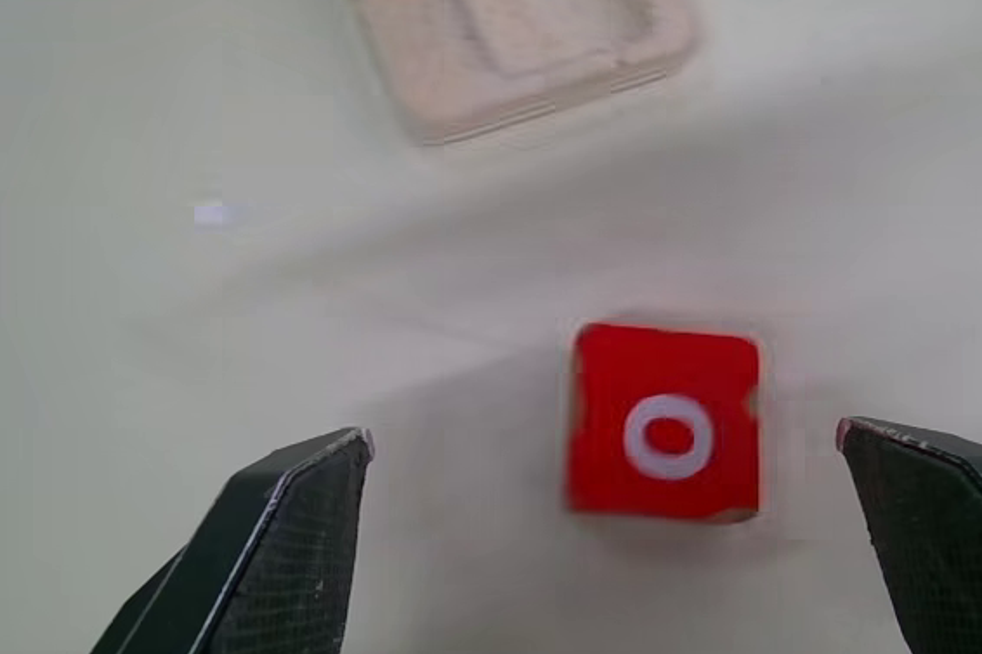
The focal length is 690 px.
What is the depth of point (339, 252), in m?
0.12
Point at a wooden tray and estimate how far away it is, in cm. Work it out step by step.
Position in the image: (521, 45)
Endpoints: (377, 64), (682, 64)
Span in pixels = 682 - 377 = 305 px
Real span ≈ 5.6 cm
Distance = focal length · real span / span in pixels = 690 · 5.6 / 305 = 12.7 cm
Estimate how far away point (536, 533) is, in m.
0.10
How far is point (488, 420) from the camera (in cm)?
10.9
